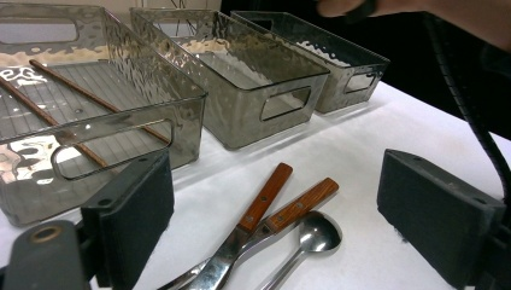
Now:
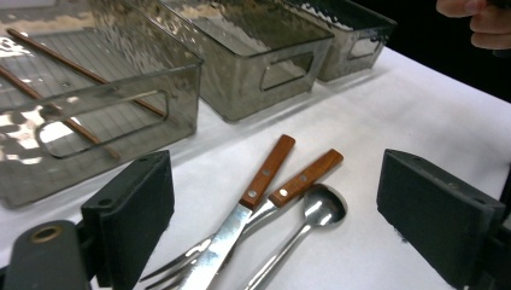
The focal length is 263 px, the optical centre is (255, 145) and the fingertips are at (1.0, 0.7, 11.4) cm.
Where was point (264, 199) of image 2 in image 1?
[261, 225]
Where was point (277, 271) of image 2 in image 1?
out of view
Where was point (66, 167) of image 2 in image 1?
[74, 188]
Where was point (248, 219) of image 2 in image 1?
[245, 243]
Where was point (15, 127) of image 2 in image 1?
[32, 150]
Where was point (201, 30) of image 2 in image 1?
[207, 65]
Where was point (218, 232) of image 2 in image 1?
[215, 255]
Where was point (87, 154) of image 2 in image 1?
[94, 176]
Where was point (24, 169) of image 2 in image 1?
[35, 189]
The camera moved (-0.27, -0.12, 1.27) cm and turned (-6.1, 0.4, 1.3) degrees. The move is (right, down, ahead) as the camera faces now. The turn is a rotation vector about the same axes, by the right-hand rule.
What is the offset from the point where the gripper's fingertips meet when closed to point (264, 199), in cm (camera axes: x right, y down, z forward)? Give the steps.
Same point in image 1: (261, 225)
Lens distortion: small
Without the rotation = (261, 225) rotated by (6.1, -0.4, -1.3) degrees = (260, 195)
Shift in x = 260 - 264 = -4 px, too small to triangulate
Depth by eye: about 21.2 cm
Right of the camera = (x - centre x) * depth / focal length = (264 - 255) * 21.2 / 263 = 0.7 cm
Down from the camera = (y - centre y) * depth / focal length = (199 - 145) * 21.2 / 263 = 4.4 cm
From the fingertips = (right, down, depth) - fingertips = (0.7, 4.4, 21.2) - (1.0, 0.7, 11.4) = (-0.3, 3.7, 9.8) cm
Would the fingertips close on that exact spot? no
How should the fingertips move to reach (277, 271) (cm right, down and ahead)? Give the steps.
Same point in image 1: out of view, so can't triangulate
Depth by eye: about 17.6 cm
Right of the camera = (x - centre x) * depth / focal length = (277 - 255) * 17.6 / 263 = 1.5 cm
Down from the camera = (y - centre y) * depth / focal length = (271 - 145) * 17.6 / 263 = 8.4 cm
From the fingertips = (right, down, depth) - fingertips = (1.5, 8.4, 17.6) - (1.0, 0.7, 11.4) = (0.5, 7.7, 6.2) cm
Would the fingertips close on that exact spot? no
